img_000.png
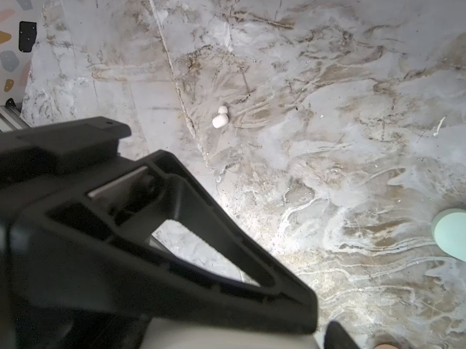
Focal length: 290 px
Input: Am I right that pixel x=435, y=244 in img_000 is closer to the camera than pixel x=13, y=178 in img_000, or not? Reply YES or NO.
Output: NO.
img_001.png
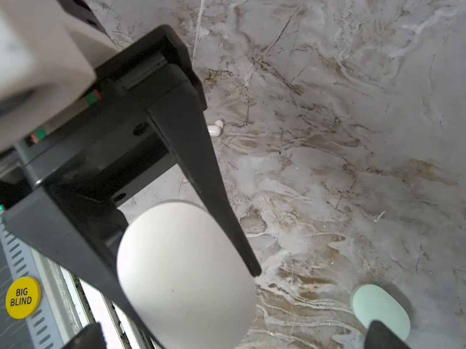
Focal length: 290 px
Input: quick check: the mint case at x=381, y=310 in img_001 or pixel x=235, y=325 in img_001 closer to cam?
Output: pixel x=235, y=325 in img_001
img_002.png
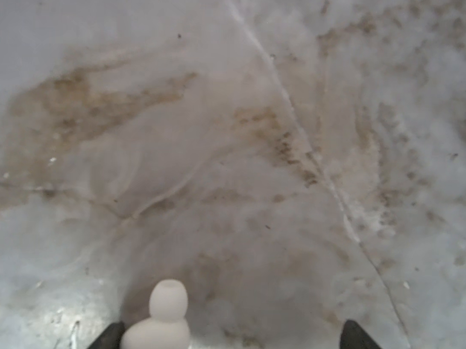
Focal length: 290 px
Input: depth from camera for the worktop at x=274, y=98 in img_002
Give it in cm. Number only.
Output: 9.4
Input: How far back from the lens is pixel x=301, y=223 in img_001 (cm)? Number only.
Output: 35.5
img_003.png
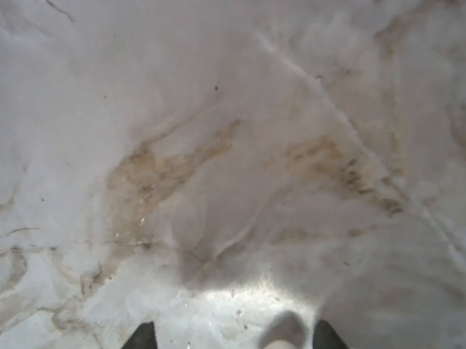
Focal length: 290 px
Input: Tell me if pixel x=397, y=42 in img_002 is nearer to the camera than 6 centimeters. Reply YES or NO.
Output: NO.
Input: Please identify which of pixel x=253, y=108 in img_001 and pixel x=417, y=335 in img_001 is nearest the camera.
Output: pixel x=417, y=335 in img_001
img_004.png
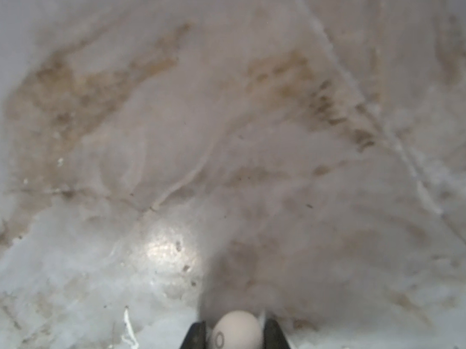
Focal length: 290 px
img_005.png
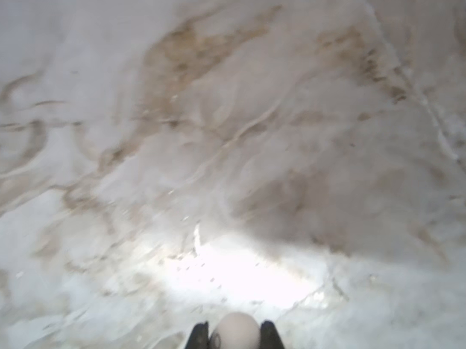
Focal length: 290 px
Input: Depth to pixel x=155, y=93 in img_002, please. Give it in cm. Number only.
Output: 9.0
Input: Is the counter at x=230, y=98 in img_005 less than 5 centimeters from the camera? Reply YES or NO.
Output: NO.
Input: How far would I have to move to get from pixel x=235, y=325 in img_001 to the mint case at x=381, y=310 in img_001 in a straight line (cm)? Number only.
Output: 25.3
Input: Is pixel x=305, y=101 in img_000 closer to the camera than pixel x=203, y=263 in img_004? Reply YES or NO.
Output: NO.
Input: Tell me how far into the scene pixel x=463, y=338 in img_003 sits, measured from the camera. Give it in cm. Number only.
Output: 8.4
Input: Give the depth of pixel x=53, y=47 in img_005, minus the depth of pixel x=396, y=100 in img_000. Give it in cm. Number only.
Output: -16.4
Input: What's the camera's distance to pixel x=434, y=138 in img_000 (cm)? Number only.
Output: 27.9
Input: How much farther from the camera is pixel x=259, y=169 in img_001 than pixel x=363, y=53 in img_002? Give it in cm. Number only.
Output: 28.7
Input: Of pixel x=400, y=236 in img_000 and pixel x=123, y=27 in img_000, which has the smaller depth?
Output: pixel x=400, y=236 in img_000
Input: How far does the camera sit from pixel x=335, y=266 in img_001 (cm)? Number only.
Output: 33.6
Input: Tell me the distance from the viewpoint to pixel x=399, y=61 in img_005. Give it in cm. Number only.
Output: 9.6
